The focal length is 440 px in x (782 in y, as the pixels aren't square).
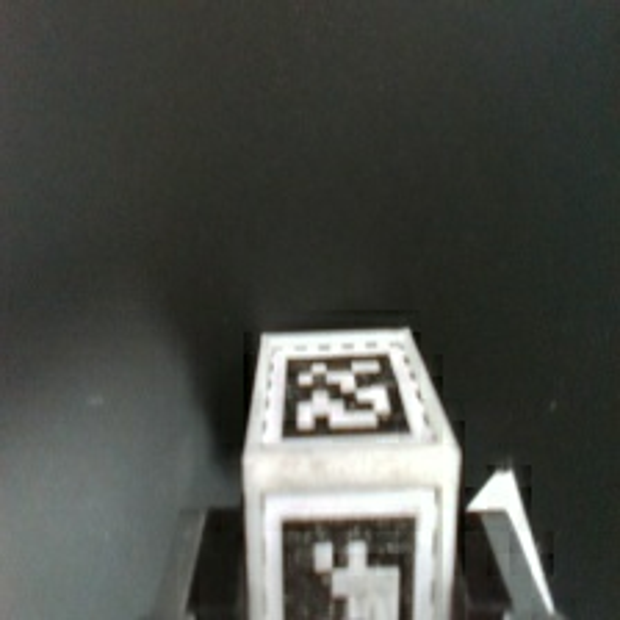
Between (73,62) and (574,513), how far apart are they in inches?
5.34

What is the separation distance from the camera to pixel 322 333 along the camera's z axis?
0.094 metres

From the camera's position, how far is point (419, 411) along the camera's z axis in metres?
0.069

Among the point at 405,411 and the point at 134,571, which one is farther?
the point at 134,571

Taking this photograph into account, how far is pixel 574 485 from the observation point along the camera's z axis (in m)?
0.121

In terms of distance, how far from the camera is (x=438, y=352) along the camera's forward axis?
10.2cm

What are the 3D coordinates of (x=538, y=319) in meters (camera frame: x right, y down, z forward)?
(0.054, 0.002, 0.107)

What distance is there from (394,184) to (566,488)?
0.241 feet

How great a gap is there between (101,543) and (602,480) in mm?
129

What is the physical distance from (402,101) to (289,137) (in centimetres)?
2.3

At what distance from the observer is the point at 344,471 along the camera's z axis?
0.206ft

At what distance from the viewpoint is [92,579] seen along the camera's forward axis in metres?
0.094

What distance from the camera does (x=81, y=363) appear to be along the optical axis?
0.084 meters

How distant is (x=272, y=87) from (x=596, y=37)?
71 mm

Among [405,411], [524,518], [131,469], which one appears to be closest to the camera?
[405,411]

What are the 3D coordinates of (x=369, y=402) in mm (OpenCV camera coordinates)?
(9, 9, 70)

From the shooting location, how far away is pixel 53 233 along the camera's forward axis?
0.257ft

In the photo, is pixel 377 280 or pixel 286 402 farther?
pixel 377 280

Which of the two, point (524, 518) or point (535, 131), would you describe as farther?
point (524, 518)

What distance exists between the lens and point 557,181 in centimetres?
10.0

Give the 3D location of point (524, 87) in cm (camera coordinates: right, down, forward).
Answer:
(4.5, -2.6, 9.3)

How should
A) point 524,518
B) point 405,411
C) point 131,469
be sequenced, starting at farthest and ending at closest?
point 524,518 > point 131,469 > point 405,411

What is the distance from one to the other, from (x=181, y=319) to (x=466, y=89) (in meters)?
0.064
